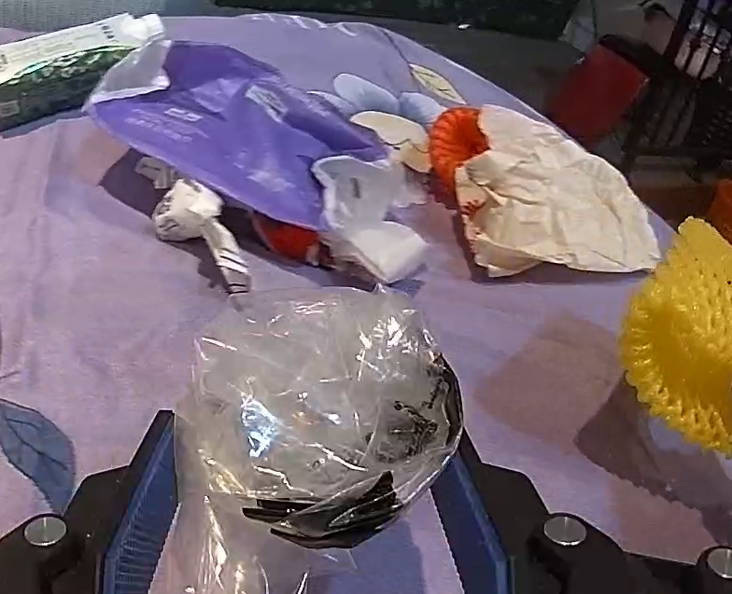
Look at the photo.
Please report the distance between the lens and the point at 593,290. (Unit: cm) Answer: Approx. 30.8 centimetres.
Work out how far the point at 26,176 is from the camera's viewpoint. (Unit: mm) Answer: Approx. 282 millimetres.
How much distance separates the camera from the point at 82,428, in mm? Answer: Approx. 190 millimetres.
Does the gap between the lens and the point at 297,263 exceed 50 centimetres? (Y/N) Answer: N.
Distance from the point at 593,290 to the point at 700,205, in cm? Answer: Approx. 194.4 centimetres.
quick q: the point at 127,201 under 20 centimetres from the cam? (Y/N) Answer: N.
